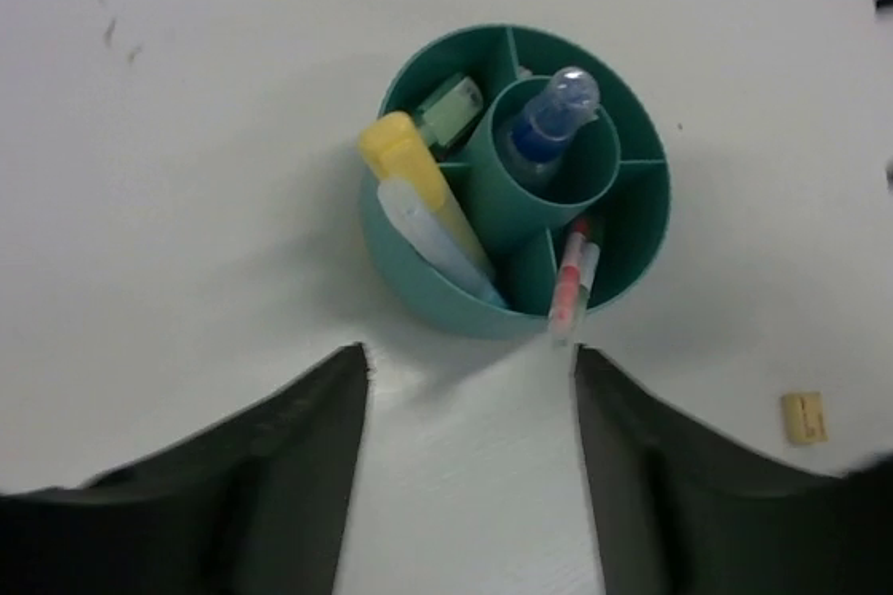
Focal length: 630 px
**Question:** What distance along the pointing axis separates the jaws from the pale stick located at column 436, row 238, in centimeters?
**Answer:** around 9.7 cm

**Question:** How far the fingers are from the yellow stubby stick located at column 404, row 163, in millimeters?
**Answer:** around 121 mm

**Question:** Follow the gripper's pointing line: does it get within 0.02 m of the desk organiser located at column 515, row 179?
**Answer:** no

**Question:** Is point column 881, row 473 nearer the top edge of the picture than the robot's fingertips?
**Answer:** no

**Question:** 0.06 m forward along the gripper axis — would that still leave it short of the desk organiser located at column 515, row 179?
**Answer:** yes

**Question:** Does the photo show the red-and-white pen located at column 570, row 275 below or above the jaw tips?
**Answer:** above

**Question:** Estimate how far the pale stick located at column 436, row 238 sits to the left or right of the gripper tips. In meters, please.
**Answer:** 0.017 m to the left

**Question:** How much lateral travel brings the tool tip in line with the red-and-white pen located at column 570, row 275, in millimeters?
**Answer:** 39 mm to the right

